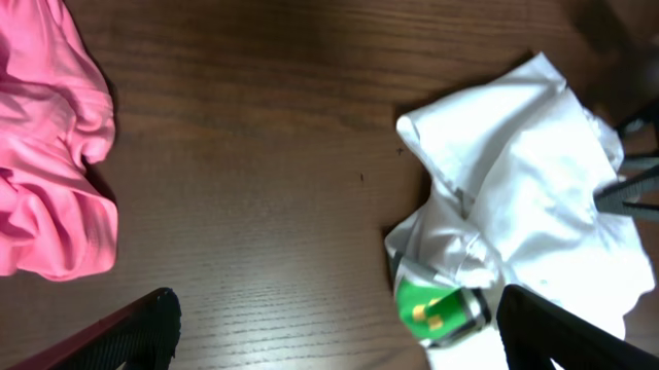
Does the white fabric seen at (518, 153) appear on the right-hand side relative to the gripper? Return JSON. Answer: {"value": true}
what's the forward distance to the white fabric from the fingertips along the approach axis
Give it in cm. Return JSON. Answer: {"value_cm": 15.6}
